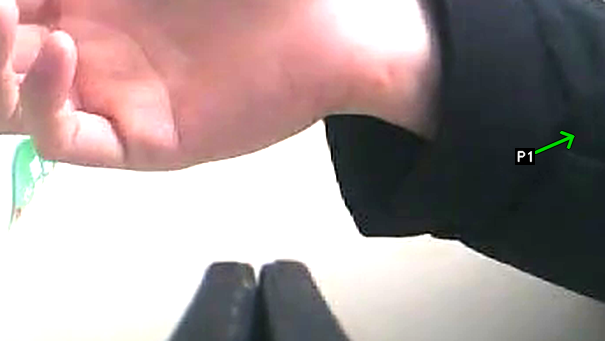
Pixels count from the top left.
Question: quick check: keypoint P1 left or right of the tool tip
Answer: right

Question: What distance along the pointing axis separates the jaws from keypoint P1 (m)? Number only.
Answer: 0.133

